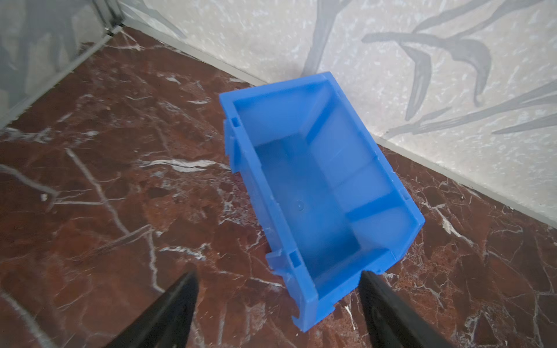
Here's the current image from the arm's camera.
- the spot at (431, 316) vs the spot at (276, 335) farther: the spot at (431, 316)
- the spot at (497, 274) vs the spot at (363, 27) farther: the spot at (497, 274)
- the spot at (158, 268) vs the spot at (474, 330) farther: the spot at (474, 330)
- depth of the spot at (188, 256): 24 centimetres
- point-to-point distance the spot at (497, 274)–the spot at (363, 27): 45 centimetres
- true distance the spot at (431, 316) to the spot at (158, 268): 38 centimetres
- the spot at (276, 335) to the spot at (188, 256) straight line: 14 centimetres
